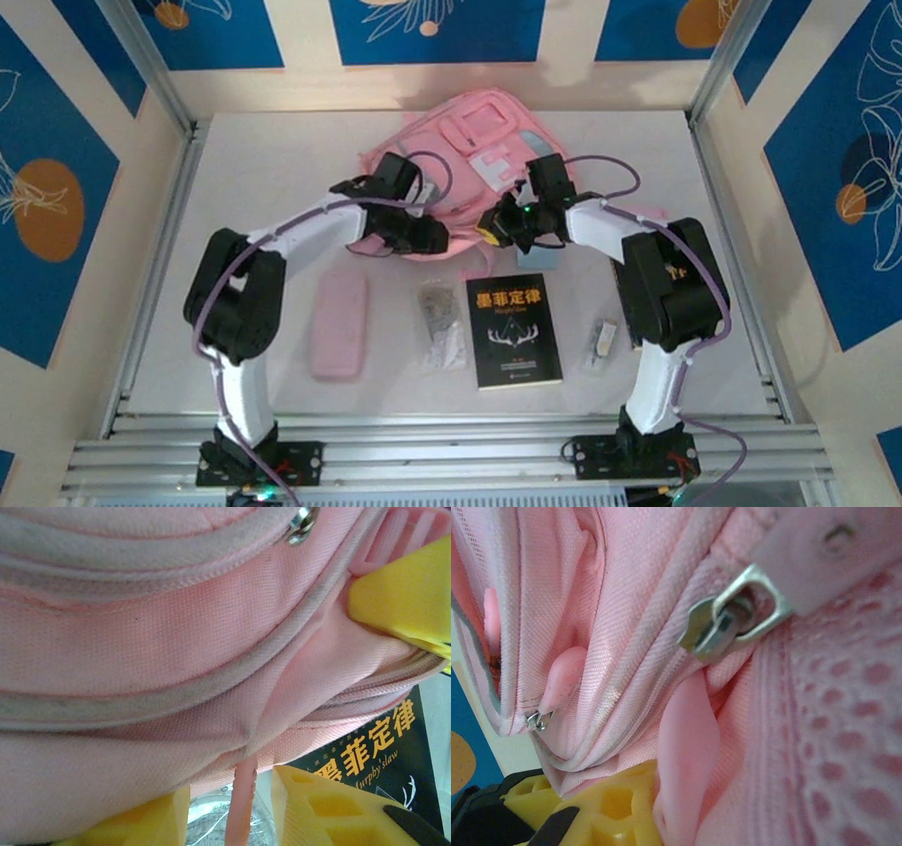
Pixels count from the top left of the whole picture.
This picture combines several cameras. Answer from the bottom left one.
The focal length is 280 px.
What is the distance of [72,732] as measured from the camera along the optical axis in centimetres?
6.2

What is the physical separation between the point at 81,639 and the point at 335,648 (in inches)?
3.12

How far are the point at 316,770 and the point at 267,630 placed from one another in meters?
0.142

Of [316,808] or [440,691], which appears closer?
[316,808]

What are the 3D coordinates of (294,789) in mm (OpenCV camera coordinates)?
(18, 30, 73)

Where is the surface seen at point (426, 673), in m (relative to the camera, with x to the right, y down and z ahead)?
(0.076, -0.001, 0.104)

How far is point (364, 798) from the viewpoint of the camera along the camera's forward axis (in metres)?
0.068

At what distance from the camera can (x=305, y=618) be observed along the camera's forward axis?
0.087m

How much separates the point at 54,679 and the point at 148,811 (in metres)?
0.036

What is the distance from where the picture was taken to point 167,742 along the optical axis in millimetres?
68

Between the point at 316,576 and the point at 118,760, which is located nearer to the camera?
the point at 118,760

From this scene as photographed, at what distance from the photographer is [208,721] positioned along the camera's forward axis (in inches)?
2.89

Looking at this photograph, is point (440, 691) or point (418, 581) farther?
point (440, 691)

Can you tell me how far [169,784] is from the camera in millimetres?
67

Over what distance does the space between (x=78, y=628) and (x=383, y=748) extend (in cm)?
23.4

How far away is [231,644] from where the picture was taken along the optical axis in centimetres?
7.5

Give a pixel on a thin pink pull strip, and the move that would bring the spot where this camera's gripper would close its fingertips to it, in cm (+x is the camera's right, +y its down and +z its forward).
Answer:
[243,800], offset (0.4, 0.3, -0.9)

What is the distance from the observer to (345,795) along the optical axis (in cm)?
7.1
